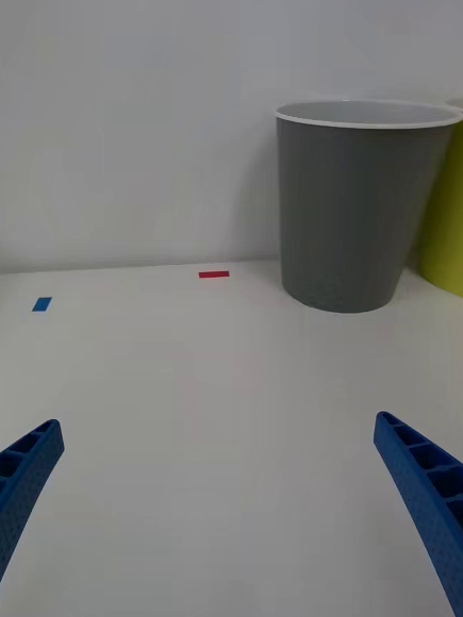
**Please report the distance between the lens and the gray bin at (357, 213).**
46.3 centimeters.

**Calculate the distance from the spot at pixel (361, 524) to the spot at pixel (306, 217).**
33.1 centimeters.

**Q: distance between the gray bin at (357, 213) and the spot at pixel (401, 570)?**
33.8 centimeters.

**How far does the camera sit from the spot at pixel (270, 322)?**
52.7 centimeters.

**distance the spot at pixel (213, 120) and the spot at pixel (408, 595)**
54.7 centimeters.

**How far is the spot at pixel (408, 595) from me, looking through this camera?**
25.2 centimeters.

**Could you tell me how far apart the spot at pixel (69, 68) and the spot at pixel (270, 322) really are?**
40.6 centimeters.

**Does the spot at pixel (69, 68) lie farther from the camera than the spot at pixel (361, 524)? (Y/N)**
Y.

